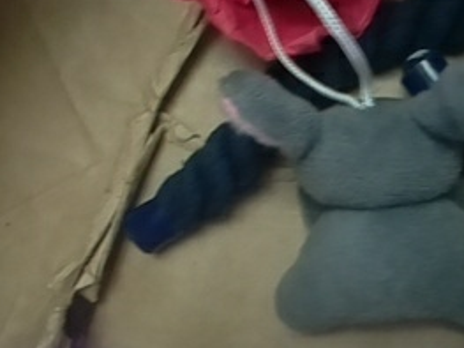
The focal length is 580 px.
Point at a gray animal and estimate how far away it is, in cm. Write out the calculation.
Location: (396, 251)
Edge pixels: (367, 107), (374, 323)
Apparent span = √((374 - 367)² + (323 - 107)²) = 216 px
Actual span ≈ 5.0 cm
Distance from the camera = focal length × actual span / apparent span = 580 × 5.0 / 216 = 13.4 cm
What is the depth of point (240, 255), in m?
0.16
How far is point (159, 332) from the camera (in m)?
0.17
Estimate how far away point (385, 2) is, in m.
0.15
